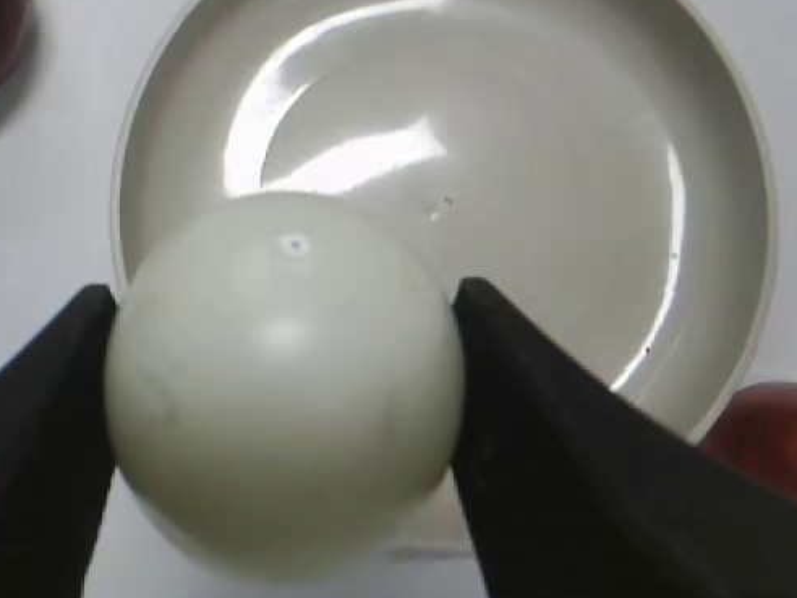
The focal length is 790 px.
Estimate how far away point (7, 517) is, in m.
0.069
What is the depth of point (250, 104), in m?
0.284
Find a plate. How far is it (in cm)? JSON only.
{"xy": [681, 115], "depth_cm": 26.0}
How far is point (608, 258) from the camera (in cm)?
25.8
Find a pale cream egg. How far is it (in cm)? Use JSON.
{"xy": [284, 375], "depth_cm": 9.2}
